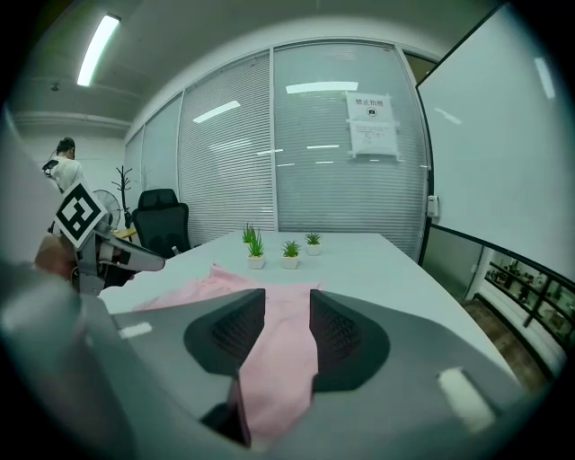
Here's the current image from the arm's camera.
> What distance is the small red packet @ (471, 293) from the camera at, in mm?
There isn't a small red packet in this view.
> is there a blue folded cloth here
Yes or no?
No.
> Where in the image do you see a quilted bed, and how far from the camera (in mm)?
I can't tell, because I don't see any quilted bed.
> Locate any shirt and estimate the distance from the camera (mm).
(193, 287), 296 millimetres
